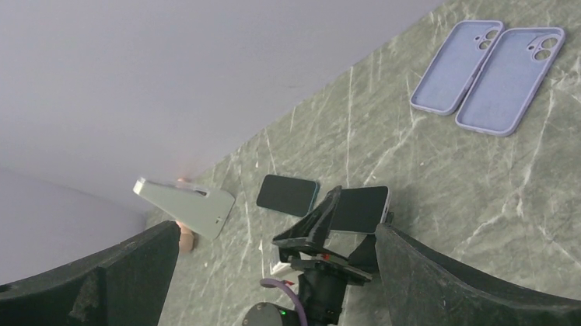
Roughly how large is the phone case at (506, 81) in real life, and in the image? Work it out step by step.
Actual span ≈ 15.6 cm
Edges: (479, 131), (537, 28)
Apparent span = √((537 − 479)² + (131 − 28)²) = 118 px
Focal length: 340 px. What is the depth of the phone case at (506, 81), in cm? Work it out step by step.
Distance from the camera = focal length × actual span ÷ apparent span = 340 × 15.6 ÷ 118 = 44.9 cm
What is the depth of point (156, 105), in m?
0.719
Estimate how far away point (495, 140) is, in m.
0.432
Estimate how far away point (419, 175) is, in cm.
48.6
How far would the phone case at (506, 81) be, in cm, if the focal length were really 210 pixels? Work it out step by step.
Distance from the camera = focal length × actual span ÷ apparent span = 210 × 15.6 ÷ 118 = 27.8 cm
